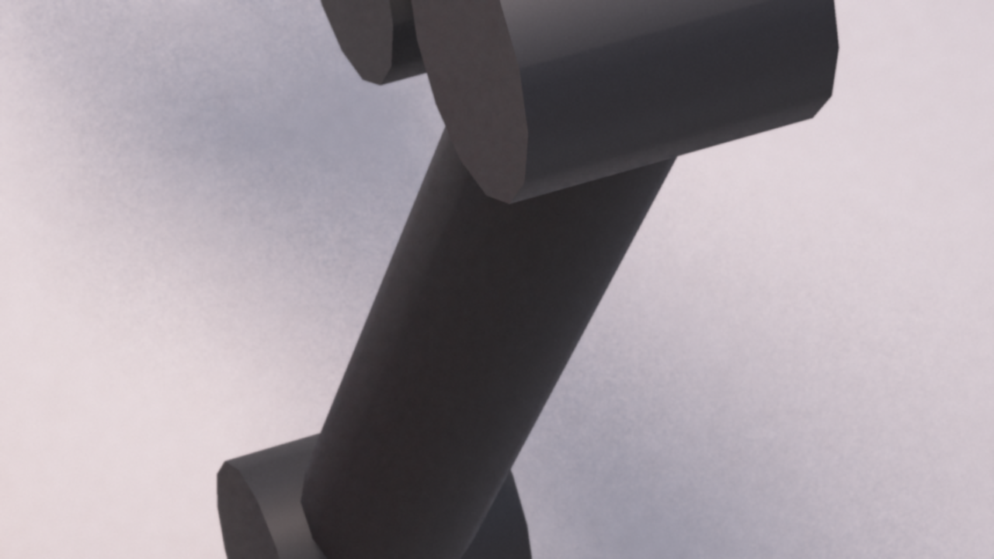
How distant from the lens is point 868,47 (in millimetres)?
1761

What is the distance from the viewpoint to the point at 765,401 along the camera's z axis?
5.494ft

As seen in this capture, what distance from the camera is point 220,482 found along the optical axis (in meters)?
1.486

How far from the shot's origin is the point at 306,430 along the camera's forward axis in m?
1.643

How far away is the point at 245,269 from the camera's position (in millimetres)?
1674

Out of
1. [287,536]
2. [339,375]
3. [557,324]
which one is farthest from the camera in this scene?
[339,375]

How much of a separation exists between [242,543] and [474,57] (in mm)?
419

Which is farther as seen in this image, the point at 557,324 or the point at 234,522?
the point at 234,522

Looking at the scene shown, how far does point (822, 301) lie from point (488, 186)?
0.604 m

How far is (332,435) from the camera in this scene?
1.380 m

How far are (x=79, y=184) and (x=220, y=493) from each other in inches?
9.13

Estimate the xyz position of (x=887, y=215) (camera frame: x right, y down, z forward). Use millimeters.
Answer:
(153, -25, 1723)

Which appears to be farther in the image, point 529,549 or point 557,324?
point 529,549

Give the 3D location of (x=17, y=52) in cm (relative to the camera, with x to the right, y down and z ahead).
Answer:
(-18.6, -8.8, 170.9)

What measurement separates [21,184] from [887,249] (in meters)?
0.336

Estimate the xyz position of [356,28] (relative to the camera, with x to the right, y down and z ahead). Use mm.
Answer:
(-42, -75, 1320)

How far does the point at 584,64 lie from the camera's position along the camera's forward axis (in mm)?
1068

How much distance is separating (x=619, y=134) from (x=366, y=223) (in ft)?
2.012

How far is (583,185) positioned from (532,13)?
85 mm

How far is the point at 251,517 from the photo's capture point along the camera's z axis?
1.456 metres

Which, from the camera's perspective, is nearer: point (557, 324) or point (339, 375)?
point (557, 324)

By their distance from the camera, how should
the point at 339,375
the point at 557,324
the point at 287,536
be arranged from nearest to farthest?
the point at 557,324 < the point at 287,536 < the point at 339,375

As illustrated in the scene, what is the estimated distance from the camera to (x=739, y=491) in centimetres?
165.4
